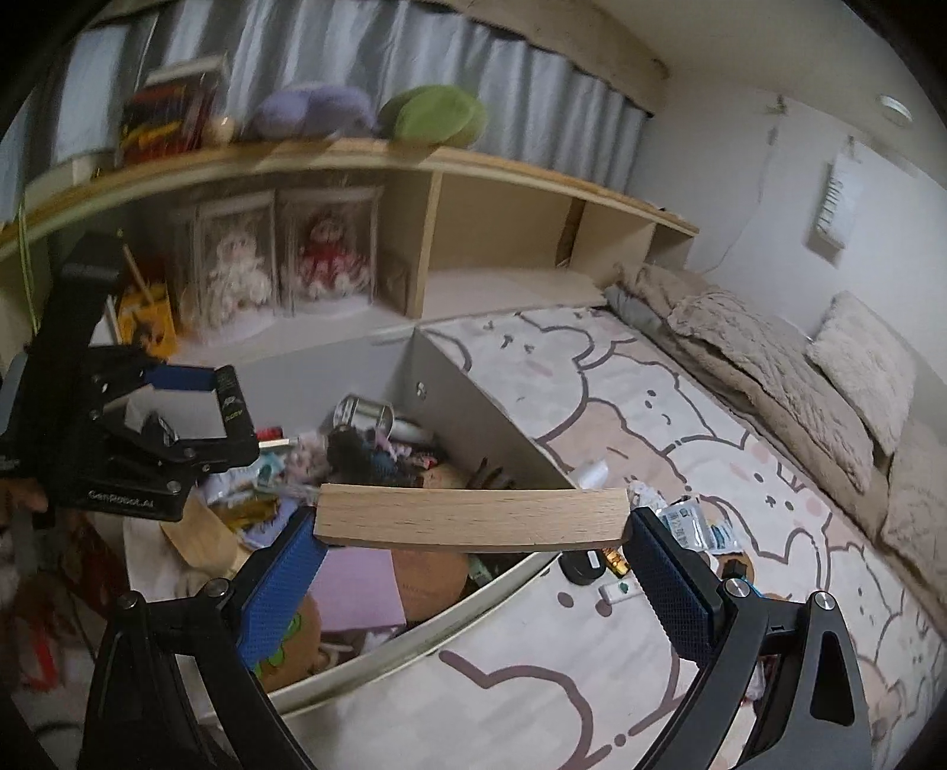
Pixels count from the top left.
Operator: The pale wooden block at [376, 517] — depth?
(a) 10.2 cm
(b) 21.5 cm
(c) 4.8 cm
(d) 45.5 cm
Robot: a
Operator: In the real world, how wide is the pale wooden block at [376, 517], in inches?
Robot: 0.7 in
